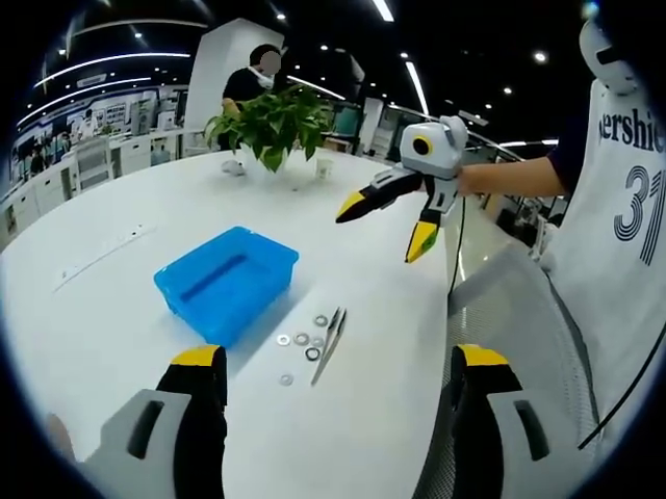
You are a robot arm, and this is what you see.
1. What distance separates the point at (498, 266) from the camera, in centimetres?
29.8
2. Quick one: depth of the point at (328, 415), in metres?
0.170
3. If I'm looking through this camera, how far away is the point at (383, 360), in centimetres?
23.9
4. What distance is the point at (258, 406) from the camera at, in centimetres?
16.1
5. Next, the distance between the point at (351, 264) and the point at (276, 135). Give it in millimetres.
429
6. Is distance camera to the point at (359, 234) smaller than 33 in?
Yes
